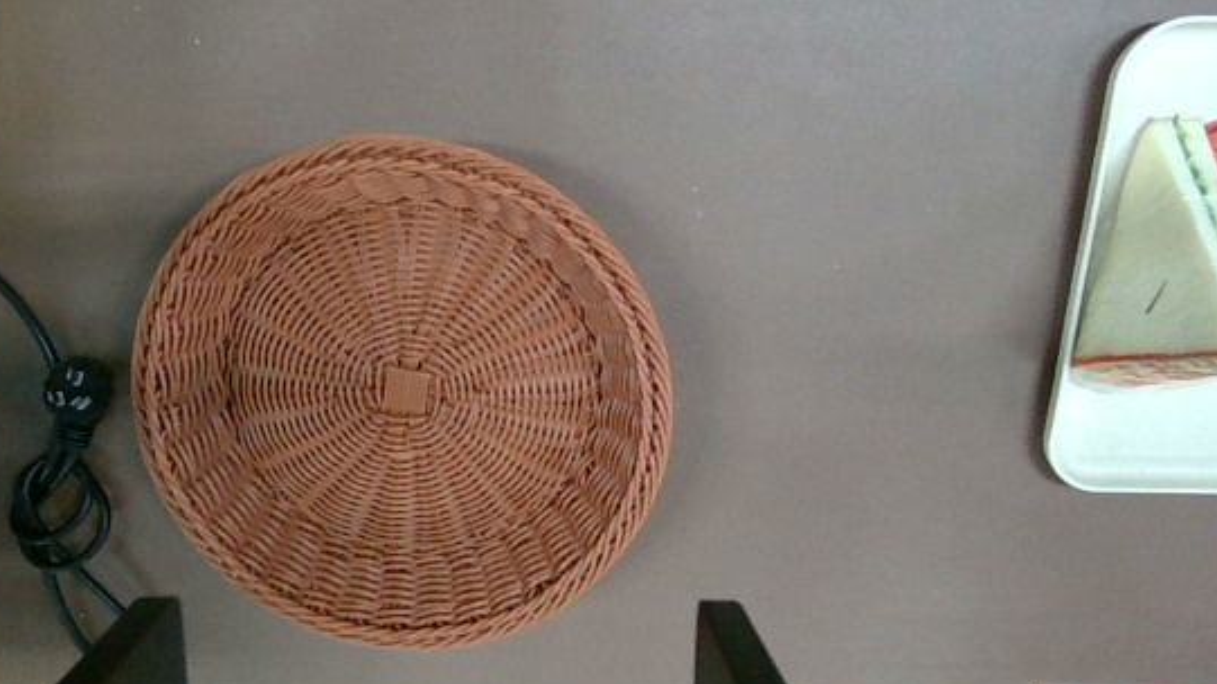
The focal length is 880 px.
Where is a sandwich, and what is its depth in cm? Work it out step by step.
Location: (1152, 262)
Opposite edges: (1149, 122), (1149, 383)
Size in the image = 383 - 122 = 261 px
Physical size ≈ 13.9 cm
Distance from the camera = focal length * physical size / size in the image = 880 * 13.9 / 261 = 46.9 cm
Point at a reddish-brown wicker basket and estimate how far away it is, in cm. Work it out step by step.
Location: (399, 390)
Opposite edges: (139, 325), (665, 456)
Size in the image = sqrt((665 - 139)^2 + (456 - 325)^2) = 542 px
Physical size ≈ 28.9 cm
Distance from the camera = focal length * physical size / size in the image = 880 * 28.9 / 542 = 46.9 cm
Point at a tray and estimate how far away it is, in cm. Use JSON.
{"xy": [1137, 442], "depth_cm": 51.3}
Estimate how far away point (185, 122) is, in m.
0.489
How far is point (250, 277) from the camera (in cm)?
49.4
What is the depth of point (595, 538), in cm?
49.1
